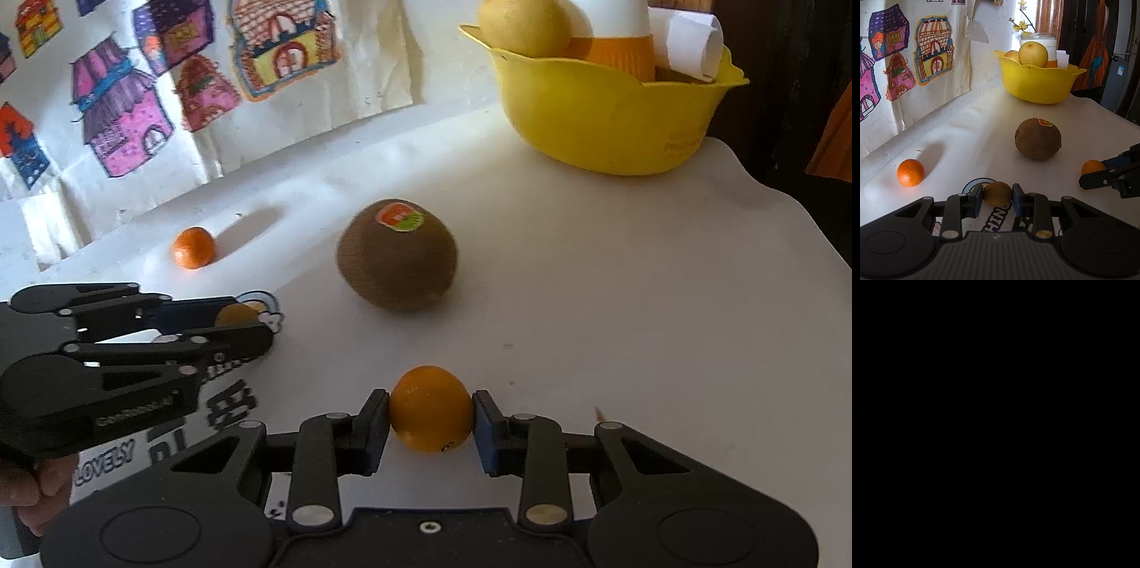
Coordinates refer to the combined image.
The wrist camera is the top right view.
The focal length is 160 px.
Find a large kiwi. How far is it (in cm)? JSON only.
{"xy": [1038, 139], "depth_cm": 19.0}
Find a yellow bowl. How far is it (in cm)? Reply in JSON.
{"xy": [1037, 88], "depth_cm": 29.7}
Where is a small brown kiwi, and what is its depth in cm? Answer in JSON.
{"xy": [996, 190], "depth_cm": 14.3}
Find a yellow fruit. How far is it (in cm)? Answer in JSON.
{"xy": [1033, 54], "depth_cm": 23.7}
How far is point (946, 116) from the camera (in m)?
0.277
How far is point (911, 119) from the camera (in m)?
0.200
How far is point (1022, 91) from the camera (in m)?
0.319
